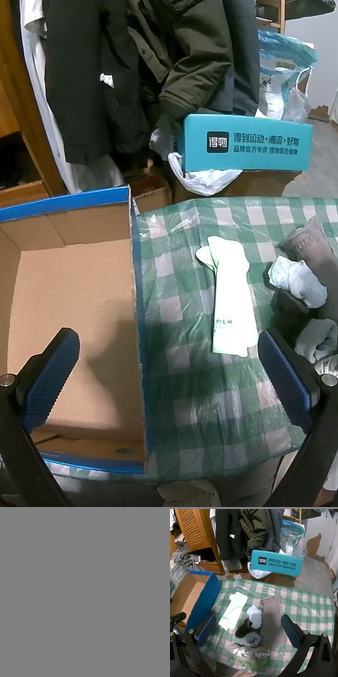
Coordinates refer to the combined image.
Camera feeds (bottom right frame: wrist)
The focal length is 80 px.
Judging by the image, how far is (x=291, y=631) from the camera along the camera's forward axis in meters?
0.076

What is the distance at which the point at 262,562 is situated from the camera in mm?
480

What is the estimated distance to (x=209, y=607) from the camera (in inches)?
12.87

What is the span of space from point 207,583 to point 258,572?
34.0 centimetres

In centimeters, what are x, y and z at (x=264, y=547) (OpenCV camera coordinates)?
(7.4, -29.8, 46.5)

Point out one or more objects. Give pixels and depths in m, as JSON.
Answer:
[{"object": "rolled grey sock", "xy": [252, 639], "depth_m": 0.232}, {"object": "dark sock", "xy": [244, 629], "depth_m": 0.262}, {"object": "long taupe sock", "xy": [272, 620], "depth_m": 0.260}, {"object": "striped sock", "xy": [250, 651], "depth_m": 0.184}, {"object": "pale green sock", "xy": [233, 611], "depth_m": 0.316}, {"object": "crumpled white sock", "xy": [255, 616], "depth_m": 0.265}]

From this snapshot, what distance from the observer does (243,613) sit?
32.3 cm

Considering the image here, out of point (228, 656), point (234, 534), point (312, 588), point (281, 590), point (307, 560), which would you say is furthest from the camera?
point (307, 560)

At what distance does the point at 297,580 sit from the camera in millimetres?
873

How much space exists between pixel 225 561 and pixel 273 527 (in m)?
0.546

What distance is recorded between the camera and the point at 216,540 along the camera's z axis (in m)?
0.465

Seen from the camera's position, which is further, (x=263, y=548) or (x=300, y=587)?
(x=300, y=587)

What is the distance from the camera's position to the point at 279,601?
0.301m

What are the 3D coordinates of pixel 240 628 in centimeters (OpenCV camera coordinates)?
(-4.7, 13.0, 27.2)

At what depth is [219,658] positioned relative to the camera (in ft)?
0.674

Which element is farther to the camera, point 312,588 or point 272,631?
point 312,588

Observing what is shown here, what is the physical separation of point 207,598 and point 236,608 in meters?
0.134

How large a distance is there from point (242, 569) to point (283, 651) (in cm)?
78.0
